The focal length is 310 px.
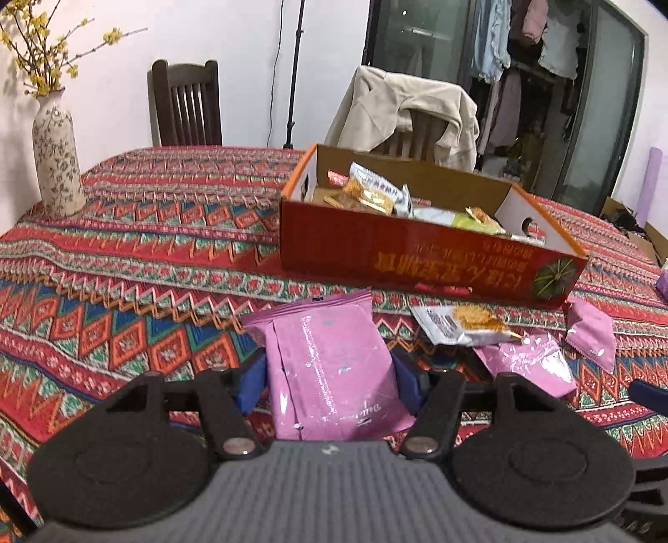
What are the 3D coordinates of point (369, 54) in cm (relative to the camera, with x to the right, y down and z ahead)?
(22.6, -134.1, 152.2)

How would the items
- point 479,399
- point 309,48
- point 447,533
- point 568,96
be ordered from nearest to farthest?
point 447,533 < point 479,399 < point 309,48 < point 568,96

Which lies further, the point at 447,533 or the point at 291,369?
the point at 291,369

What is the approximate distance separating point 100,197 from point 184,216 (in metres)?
0.188

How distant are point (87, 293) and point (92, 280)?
0.065 feet

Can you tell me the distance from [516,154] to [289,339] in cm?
412.2

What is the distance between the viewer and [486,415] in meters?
0.180

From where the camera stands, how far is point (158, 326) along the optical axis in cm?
21.0

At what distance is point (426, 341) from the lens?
234 mm

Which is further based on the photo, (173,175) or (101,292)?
(173,175)

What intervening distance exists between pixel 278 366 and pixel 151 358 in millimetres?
116

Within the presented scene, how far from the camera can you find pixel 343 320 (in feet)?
0.517

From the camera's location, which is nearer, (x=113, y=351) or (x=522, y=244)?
(x=113, y=351)

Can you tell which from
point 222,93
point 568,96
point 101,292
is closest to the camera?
point 101,292

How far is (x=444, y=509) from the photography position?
1.56 inches

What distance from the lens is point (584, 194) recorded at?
1.951 metres

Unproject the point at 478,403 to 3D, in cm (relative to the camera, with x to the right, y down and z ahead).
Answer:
(4.9, 4.2, 9.1)

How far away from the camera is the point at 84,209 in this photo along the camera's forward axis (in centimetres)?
34.3

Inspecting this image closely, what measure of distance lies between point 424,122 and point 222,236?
3.366 ft

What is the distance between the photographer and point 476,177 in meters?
0.427

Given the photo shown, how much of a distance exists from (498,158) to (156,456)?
4.018 meters

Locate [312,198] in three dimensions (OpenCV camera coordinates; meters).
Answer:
(-0.027, -0.109, 0.421)

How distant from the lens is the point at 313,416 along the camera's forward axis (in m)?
0.119
